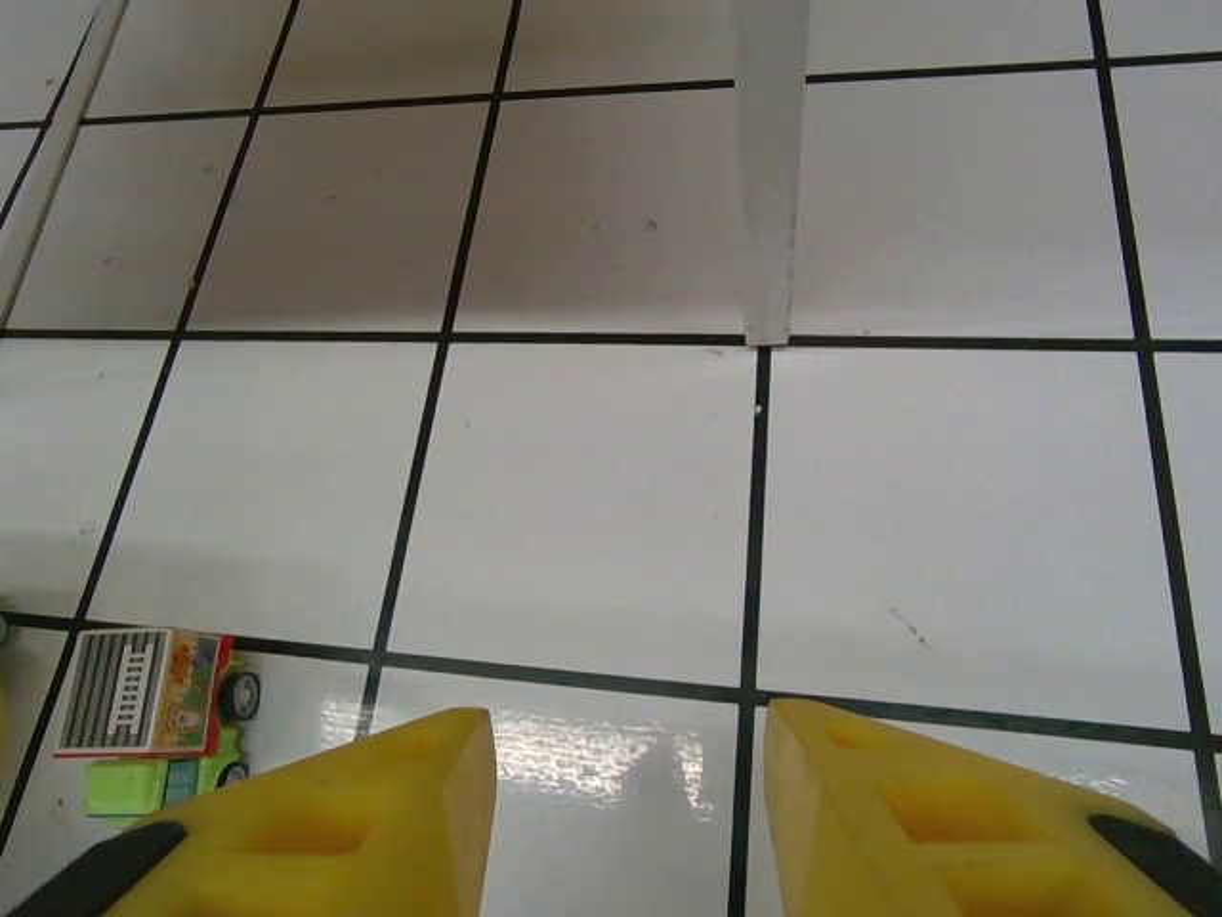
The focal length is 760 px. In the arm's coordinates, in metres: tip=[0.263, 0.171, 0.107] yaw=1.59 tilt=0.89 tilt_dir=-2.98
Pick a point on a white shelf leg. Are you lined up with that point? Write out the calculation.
White shelf leg: at (770, 172)
Spot straight below the gripper: (699, 768)
Gap right in the image ≈ 0.027 m
Gap up in the image ≈ 0.108 m
Image right, in the arm's axes = (cos(yaw), sin(yaw)) = (cos(1.59), sin(1.59)) = (-0.019, 1.000)
Image up, in the arm's axes = (-sin(yaw), cos(yaw)) = (-1.000, -0.019)
Move = gap right * image right + gap up * image up = 0.027 * (-0.019, 1.000) + 0.108 * (-1.000, -0.019) = (-0.109, 0.025) m
Target = tip + move = (0.263, 0.171) + (-0.109, 0.025) = (0.154, 0.196) m
Distance to move = sqrt((-0.109)^2 + 0.025^2) = 0.112 m
Lined up (within 0.02 m)? 0.112 >= 0.02, so no
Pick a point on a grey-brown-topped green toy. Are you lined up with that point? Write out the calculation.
Grey-brown-topped green toy: at (153, 717)
Spot straight below the gripper: (699, 768)
Gap right in the image ≈ -0.122 m
Gap up in the image ≈ 0.012 m
Image right, in the arm's axes = (cos(yaw), sin(yaw)) = (cos(1.59), sin(1.59)) = (-0.019, 1.000)
Image up, in the arm's axes = (-sin(yaw), cos(yaw)) = (-1.000, -0.019)
Move = gap right * image right + gap up * image up = -0.122 * (-0.019, 1.000) + 0.012 * (-1.000, -0.019) = (-0.010, -0.122) m
Target = tip + move = (0.263, 0.171) + (-0.010, -0.122) = (0.253, 0.049) m
Distance to move = sqrt((-0.010)^2 + (-0.122)^2) = 0.122 m
Lined up (within 0.02 m)? 0.122 >= 0.02, so no
